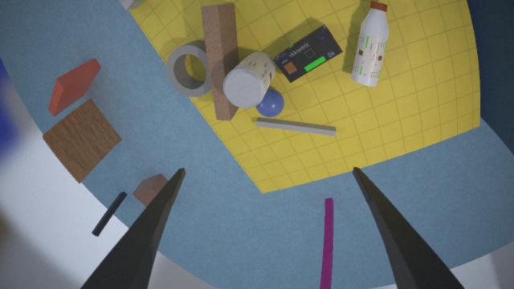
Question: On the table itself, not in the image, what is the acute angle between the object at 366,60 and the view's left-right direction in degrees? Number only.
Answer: 88

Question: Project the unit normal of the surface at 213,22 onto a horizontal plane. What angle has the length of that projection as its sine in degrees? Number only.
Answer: 0

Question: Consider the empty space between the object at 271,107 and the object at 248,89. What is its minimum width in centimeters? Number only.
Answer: 0.7

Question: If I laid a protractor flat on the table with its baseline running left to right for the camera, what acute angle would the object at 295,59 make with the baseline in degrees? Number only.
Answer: 39

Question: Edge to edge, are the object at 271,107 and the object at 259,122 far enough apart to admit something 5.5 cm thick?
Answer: No.

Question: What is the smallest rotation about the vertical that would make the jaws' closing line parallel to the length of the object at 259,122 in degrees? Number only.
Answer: 0

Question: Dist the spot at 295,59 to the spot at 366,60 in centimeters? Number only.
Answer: 12.3

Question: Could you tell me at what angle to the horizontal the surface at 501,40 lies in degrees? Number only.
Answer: 90

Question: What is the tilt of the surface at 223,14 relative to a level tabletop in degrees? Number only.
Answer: 90

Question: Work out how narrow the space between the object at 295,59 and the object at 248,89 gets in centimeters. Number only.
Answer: 1.0

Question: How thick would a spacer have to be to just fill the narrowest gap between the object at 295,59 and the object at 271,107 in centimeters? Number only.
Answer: 3.5

